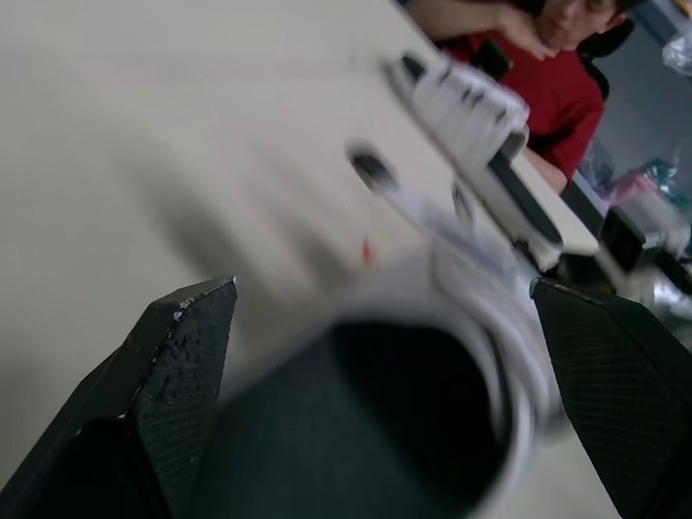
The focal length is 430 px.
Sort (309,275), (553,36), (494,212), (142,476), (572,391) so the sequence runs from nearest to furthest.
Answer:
(142,476) → (572,391) → (309,275) → (494,212) → (553,36)

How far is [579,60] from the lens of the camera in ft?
3.379

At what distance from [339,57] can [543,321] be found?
1.194 feet

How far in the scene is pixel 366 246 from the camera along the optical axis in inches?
9.96

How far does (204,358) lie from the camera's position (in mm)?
82

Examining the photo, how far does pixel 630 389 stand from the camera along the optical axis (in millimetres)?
67

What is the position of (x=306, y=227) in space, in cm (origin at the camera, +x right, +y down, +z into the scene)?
(-2.1, -1.7, 23.0)

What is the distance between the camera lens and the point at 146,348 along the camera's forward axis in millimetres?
64

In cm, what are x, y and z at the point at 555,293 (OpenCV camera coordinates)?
(4.6, 0.8, 9.4)

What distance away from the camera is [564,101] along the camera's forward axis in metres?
1.003

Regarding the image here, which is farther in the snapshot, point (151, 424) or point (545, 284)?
point (545, 284)

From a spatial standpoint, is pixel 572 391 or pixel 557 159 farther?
pixel 557 159

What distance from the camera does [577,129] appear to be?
100.8 centimetres

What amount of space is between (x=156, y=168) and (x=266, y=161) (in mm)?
67

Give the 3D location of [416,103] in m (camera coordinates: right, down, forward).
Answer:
(0.072, -0.159, 0.438)

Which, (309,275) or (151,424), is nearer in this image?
(151,424)

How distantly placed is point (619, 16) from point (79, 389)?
125.7 cm

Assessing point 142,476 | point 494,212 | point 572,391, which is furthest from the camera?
point 494,212

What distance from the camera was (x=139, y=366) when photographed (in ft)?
0.202

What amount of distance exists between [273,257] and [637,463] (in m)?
0.162

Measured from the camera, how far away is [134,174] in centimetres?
17.8
